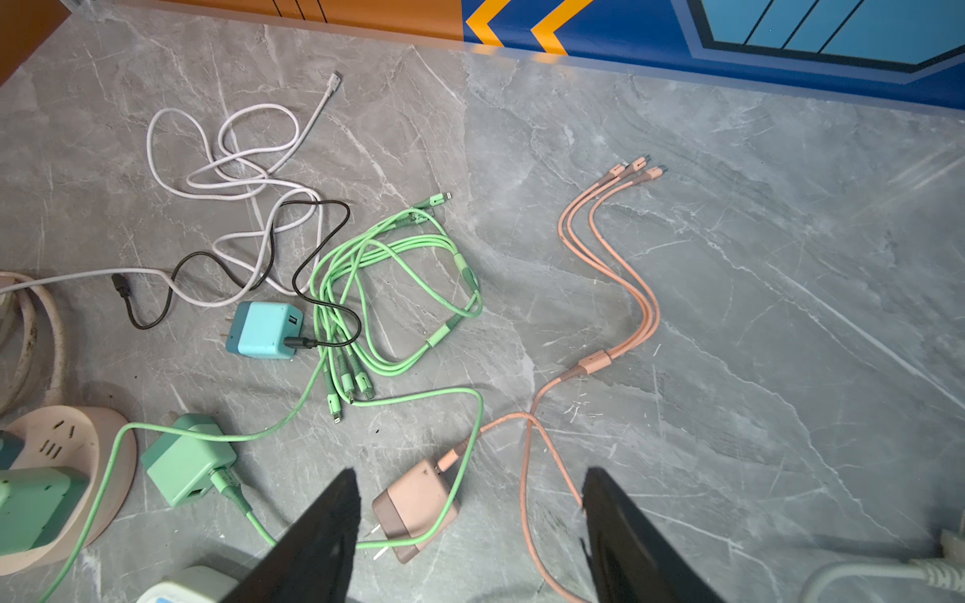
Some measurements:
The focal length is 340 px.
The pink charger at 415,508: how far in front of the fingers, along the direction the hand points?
7.6 centimeters forward.

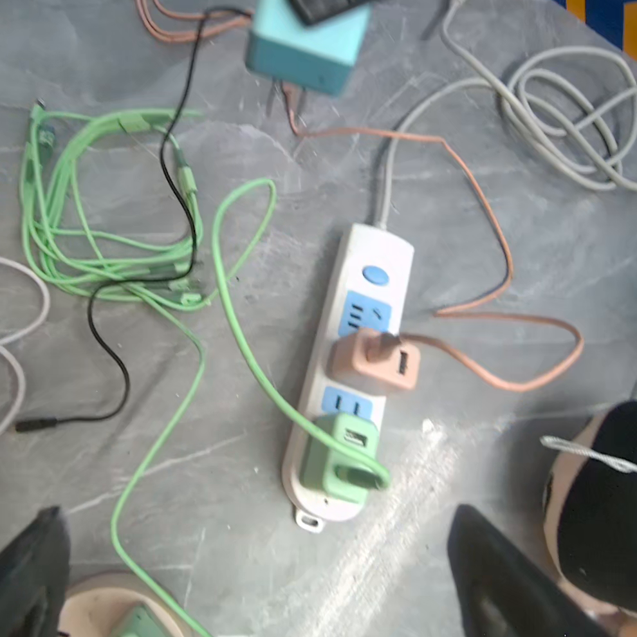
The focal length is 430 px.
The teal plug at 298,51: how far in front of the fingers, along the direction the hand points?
11.6 centimeters forward.

